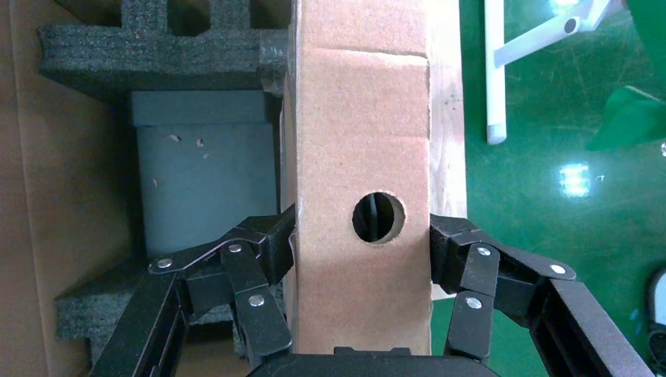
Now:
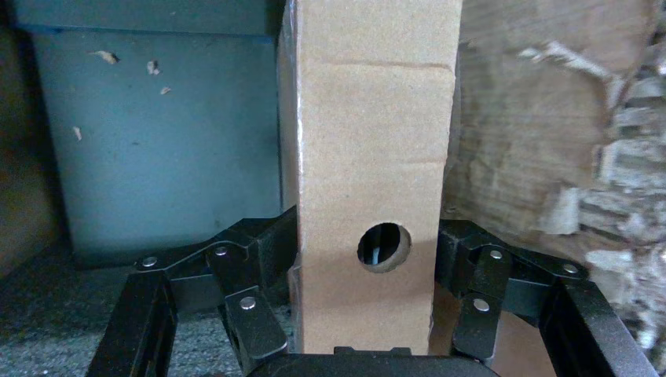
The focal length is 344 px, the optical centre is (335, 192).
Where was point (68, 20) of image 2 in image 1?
[156, 121]
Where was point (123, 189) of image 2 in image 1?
[179, 217]
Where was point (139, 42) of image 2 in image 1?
[192, 128]
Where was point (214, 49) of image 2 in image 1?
[236, 130]
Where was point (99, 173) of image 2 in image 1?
[165, 207]
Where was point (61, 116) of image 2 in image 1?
[146, 173]
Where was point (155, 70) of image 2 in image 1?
[201, 144]
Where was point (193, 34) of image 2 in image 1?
[223, 123]
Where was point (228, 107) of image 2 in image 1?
[244, 164]
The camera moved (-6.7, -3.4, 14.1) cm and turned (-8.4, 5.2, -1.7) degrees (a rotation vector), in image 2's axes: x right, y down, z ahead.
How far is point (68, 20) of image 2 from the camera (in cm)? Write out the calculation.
Match in image 1: (156, 121)
Lens distortion: small
Without the rotation = (156, 121) rotated by (8.4, -5.2, 1.7) degrees = (108, 54)
Parallax in x = 108 − 68 = 40 px
Pixels from centre = 108 − 335 = -227 px
Depth = (focal length × move right − pixels from centre × move ahead) / parallax = (344 × (-6.7) − (-227) × 14.1) / 40 = (-2304.8 − (-3200.7)) / 40 = 895.9 / 40 = 22.4 cm
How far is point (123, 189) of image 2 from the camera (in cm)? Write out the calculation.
Match in image 1: (179, 217)
Lens distortion: small
Without the rotation = (179, 217) rotated by (8.4, -5.2, 1.7) degrees = (139, 161)
Parallax in y = 161 − 189 = -28 px
Pixels from centre = 161 − 192 = -31 px
Depth = (focal length × move down − pixels from centre × move ahead) / parallax = (344 × (-3.4) − (-31) × 14.1) / (-28) = (-1169.6 − (-437.1)) / (-28) = -732.5 / (-28) = 26.2 cm
